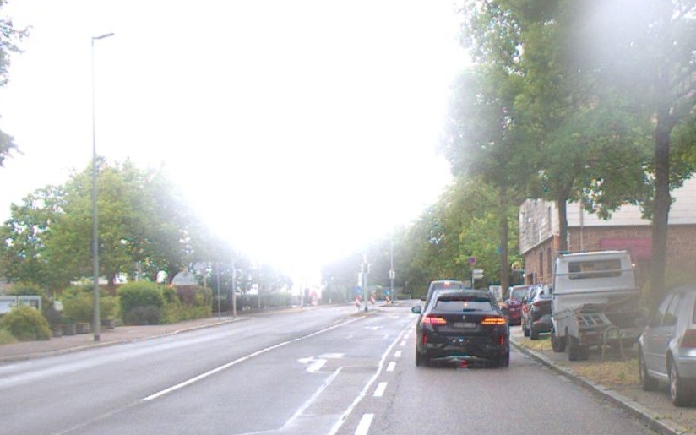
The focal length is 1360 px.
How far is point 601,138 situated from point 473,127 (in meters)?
3.12

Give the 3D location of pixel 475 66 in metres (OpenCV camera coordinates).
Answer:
(3.40, -3.83, 36.26)

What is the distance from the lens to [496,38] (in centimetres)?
3416

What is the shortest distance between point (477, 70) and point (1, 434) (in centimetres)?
2196

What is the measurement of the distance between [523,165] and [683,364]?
16940mm

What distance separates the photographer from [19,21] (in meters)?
38.5

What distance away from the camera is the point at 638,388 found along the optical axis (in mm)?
18845

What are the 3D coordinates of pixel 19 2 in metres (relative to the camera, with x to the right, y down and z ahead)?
(-8.79, -5.51, 38.60)

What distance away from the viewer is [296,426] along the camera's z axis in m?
15.4

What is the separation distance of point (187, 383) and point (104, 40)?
1127 inches

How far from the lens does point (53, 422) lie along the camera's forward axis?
54.1ft

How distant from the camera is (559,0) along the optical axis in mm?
23592

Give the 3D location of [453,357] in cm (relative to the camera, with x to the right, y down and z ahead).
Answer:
(206, 263, 2675)

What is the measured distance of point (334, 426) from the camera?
1536 cm

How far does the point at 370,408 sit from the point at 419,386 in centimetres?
405

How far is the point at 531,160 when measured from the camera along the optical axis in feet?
107

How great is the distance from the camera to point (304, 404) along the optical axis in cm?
1843
